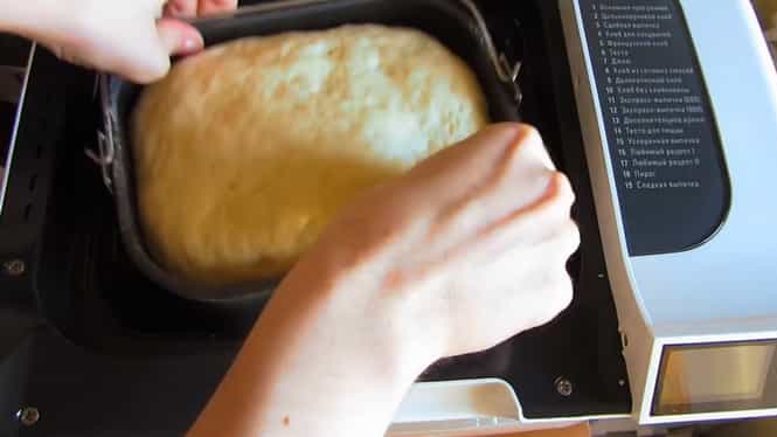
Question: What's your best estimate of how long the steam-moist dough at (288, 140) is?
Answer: 17.1 cm

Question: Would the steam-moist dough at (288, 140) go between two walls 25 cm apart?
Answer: yes

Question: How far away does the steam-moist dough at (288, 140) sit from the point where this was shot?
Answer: 64.1 cm

